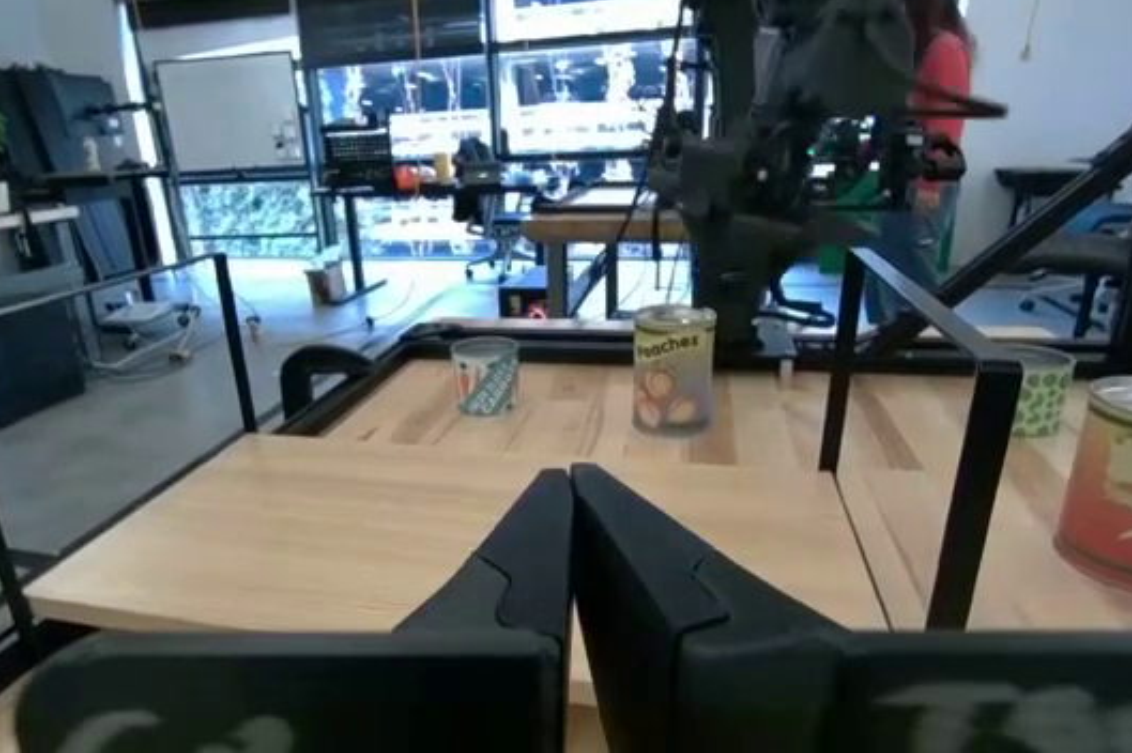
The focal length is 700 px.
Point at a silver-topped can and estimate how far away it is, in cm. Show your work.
Location: (672, 336)
Edge pixels: (672, 433), (675, 306)
Size in the image = √((675 − 672)² + (433 − 306)²) = 127 px
Actual size ≈ 10.6 cm
Depth = focal length × actual size ÷ size in the image = 700 × 10.6 ÷ 127 = 58.4 cm
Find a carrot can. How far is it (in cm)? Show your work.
Location: (1120, 516)
Edge pixels: (1117, 377), (1117, 585)
Size in the image = 585 − 377 = 208 px
Actual size ≈ 11.5 cm
Depth = focal length × actual size ÷ size in the image = 700 × 11.5 ÷ 208 = 38.7 cm
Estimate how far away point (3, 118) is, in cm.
325.1
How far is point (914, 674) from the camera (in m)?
0.035
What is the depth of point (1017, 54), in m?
3.615
